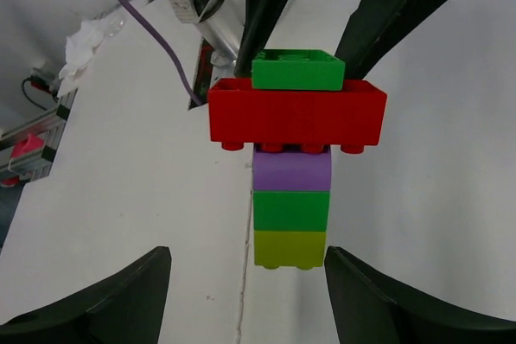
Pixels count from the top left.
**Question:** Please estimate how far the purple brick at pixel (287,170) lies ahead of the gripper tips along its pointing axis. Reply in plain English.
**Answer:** The approach-axis offset between the TCP and the purple brick at pixel (287,170) is 0.017 m.

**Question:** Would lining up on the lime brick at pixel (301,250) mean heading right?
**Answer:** yes

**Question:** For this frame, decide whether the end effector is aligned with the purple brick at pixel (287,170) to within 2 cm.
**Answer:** no

